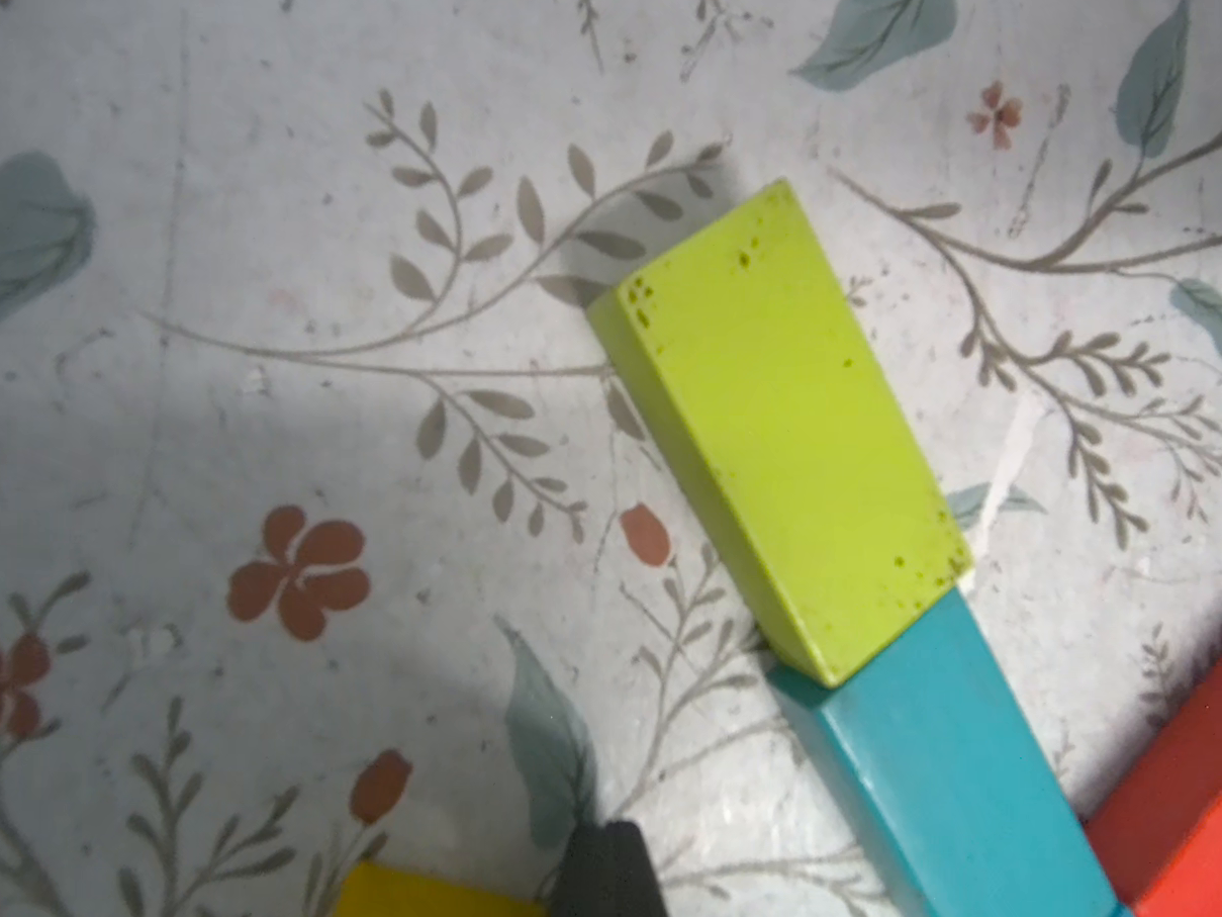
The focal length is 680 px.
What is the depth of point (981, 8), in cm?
11.7
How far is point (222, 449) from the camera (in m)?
0.086
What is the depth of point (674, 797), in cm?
10.3
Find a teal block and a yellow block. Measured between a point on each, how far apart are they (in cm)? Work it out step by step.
Teal block: at (919, 743), depth ≈ 9.8 cm
Yellow block: at (731, 335), depth ≈ 8.9 cm
Gap in the image plane ≈ 6.1 cm
Depth gap = 9.8 - 8.9 = 0.9 cm
Distance = √(gap in the image plane² + depth gap²) = √(6.1² + 0.9²) = 6.2 cm
